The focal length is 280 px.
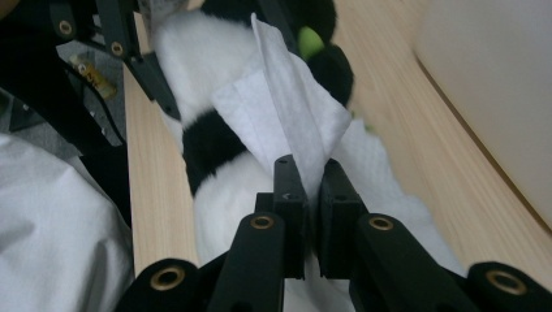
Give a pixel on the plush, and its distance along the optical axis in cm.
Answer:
(189, 59), 14.8 cm

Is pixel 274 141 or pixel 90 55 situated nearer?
pixel 274 141

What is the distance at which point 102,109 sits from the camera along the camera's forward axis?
1178 millimetres

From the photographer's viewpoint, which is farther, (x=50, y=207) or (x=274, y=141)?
(x=50, y=207)

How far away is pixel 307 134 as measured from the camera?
0.319ft

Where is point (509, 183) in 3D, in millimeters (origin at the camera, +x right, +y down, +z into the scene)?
(194, 22, 232)

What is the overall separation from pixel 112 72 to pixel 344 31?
126.9 centimetres

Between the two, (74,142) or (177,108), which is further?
(74,142)

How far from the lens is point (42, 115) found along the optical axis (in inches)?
17.58

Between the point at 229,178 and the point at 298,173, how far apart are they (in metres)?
0.06

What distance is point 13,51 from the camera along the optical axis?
1.086 ft

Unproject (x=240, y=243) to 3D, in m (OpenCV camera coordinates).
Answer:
(-0.008, 0.019, 0.063)

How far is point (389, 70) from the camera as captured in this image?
29.4 cm

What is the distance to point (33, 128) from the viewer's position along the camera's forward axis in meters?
1.17

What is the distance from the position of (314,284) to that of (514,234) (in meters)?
0.21

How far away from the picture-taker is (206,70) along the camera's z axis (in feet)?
0.48

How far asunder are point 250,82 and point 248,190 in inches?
1.93

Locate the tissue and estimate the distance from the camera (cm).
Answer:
[287,117], 9.5 cm

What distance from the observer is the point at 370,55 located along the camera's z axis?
306mm
